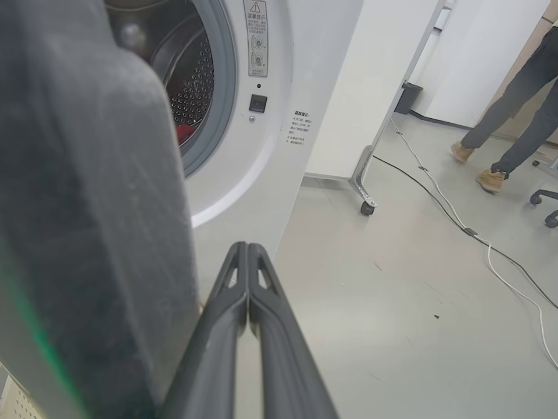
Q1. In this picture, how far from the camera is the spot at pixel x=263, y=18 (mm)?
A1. around 324mm

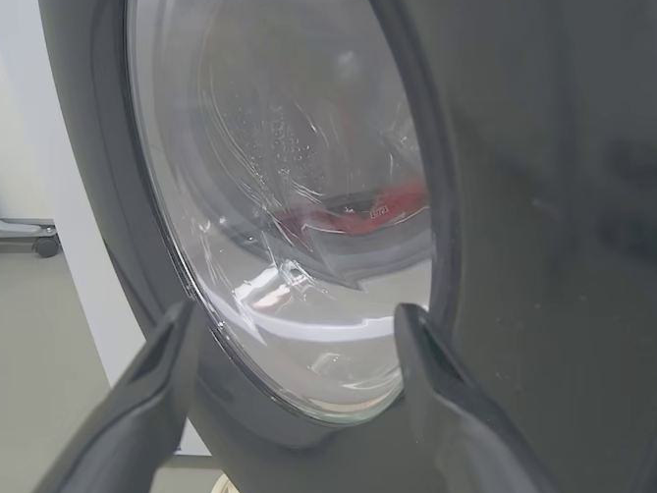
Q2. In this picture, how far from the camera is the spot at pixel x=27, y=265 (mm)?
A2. around 1169mm

